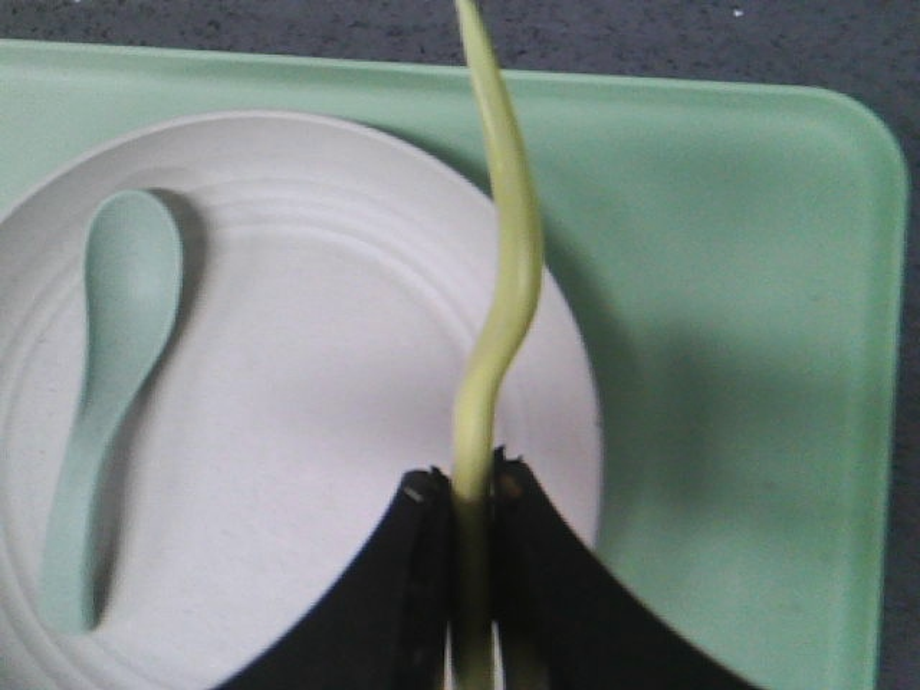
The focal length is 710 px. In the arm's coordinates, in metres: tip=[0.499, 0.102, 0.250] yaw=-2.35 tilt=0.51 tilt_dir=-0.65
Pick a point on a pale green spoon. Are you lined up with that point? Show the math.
Pale green spoon: pixel (132, 269)
Going straight down, the gripper lands at: (473, 522)
Gap right in the picture ≈ -0.122 m
Gap up in the picture ≈ 0.072 m
Picture right, in the arm's axes = (cos(yaw), sin(yaw)) = (cos(-2.35), sin(-2.35)) = (-0.703, -0.711)
Picture up, in the arm's axes = (-sin(yaw), cos(yaw)) = (0.711, -0.703)
Move = gap right × picture right + gap up × picture up = -0.122 × (-0.703, -0.711) + 0.072 × (0.711, -0.703) = (0.137, 0.036) m
New position = tip + move = (0.499, 0.102) + (0.137, 0.036) = (0.636, 0.138) m
Length of the move = √(0.137² + 0.036²) = 0.142 m
Lined up (within 0.02 m)? 0.142 ≥ 0.02, so no
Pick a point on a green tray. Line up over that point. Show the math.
Green tray: pixel (726, 216)
Going straight down, the gripper lands at: (473, 522)
Gap right in the picture ≈ 0.080 m
Gap up in the picture ≈ 0.086 m
Picture right, in the arm's axes = (cos(yaw), sin(yaw)) = (cos(-2.35), sin(-2.35)) = (-0.703, -0.711)
Picture up, in the arm's axes = (-sin(yaw), cos(yaw)) = (0.711, -0.703)
Move = gap right × picture right + gap up × picture up = 0.080 × (-0.703, -0.711) + 0.086 × (0.711, -0.703) = (0.005, -0.117) m
New position = tip + move = (0.499, 0.102) + (0.005, -0.117) = (0.504, -0.015) m
Length of the move = √(0.005² + (-0.117)²) = 0.117 m
Already lined up (within 0.02 m)? 0.117 ≥ 0.02, so no
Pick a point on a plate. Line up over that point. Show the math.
Plate: pixel (339, 250)
Going straight down, the gripper lands at: (473, 522)
Gap right in the picture ≈ -0.052 m
Gap up in the picture ≈ 0.078 m
Picture right, in the arm's axes = (cos(yaw), sin(yaw)) = (cos(-2.35), sin(-2.35)) = (-0.703, -0.711)
Picture up, in the arm's axes = (-sin(yaw), cos(yaw)) = (0.711, -0.703)
Move = gap right × picture right + gap up × picture up = -0.052 × (-0.703, -0.711) + 0.078 × (0.711, -0.703) = (0.092, -0.018) m
New position = tip + move = (0.499, 0.102) + (0.092, -0.018) = (0.591, 0.084) m
Length of the move = √(0.092² + (-0.018)²) = 0.094 m
Already lined up (within 0.02 m)? 0.094 ≥ 0.02, so no
